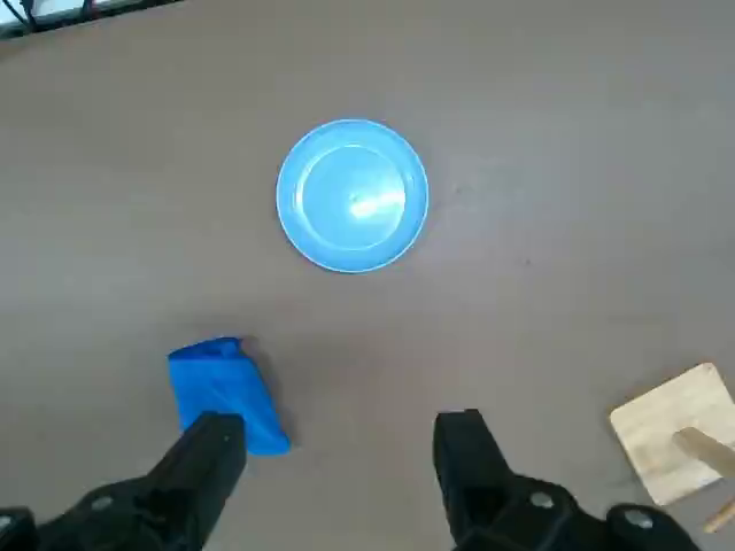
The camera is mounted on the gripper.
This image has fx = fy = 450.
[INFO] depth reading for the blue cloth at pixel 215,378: 58.8 cm
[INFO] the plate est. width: 19.6 cm
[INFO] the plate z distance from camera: 59.1 cm
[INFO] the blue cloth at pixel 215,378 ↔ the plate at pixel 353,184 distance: 31.6 cm
